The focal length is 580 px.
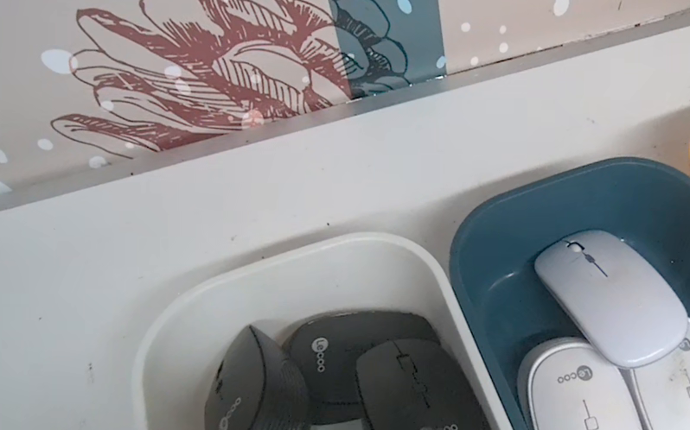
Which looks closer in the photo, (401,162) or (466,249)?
(466,249)

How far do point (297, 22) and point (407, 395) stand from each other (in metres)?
0.314

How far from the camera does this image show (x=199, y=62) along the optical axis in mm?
507

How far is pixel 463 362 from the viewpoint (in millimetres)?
301

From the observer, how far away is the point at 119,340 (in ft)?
1.350

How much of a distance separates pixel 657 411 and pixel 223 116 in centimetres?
40.5

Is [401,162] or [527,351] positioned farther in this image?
[401,162]

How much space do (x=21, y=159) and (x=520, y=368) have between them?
1.356ft

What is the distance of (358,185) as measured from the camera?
457 millimetres

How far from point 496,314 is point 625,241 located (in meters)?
0.103

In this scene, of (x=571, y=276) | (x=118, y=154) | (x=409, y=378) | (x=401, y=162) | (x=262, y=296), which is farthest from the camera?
(x=118, y=154)

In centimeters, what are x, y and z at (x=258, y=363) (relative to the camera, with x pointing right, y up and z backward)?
(-4.1, -7.2, -31.2)

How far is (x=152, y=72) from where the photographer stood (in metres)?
0.506

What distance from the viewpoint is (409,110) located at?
497 mm

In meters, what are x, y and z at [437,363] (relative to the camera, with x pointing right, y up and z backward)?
(0.049, -0.074, -0.302)

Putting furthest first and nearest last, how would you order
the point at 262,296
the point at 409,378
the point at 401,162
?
the point at 401,162, the point at 262,296, the point at 409,378

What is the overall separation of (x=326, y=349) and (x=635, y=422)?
17.7 cm

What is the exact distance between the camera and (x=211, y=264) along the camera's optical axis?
43.6 centimetres

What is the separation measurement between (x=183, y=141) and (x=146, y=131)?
0.088 feet

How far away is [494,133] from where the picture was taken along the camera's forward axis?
466 mm

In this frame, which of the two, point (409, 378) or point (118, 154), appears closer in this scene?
point (409, 378)

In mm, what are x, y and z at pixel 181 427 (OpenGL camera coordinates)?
(-82, -106, -324)

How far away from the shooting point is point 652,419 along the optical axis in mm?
279
